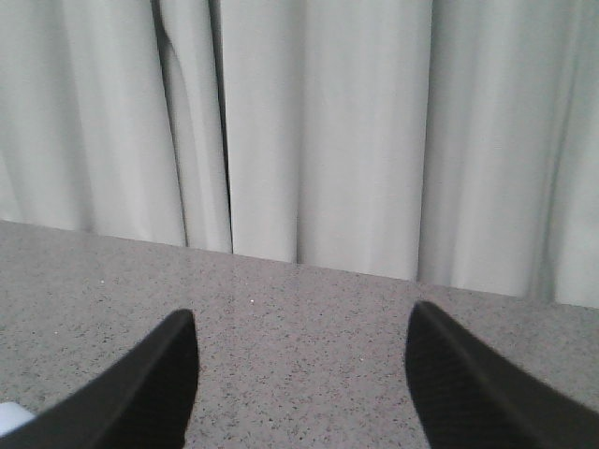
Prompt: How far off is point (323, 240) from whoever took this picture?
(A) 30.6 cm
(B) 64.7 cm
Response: B

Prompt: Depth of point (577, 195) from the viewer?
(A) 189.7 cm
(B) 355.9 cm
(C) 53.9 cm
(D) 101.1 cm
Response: C

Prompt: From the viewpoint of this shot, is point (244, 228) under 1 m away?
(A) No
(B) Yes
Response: B

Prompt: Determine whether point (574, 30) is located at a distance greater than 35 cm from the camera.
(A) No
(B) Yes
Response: B

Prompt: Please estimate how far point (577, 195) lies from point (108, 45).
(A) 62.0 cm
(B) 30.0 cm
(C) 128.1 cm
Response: A

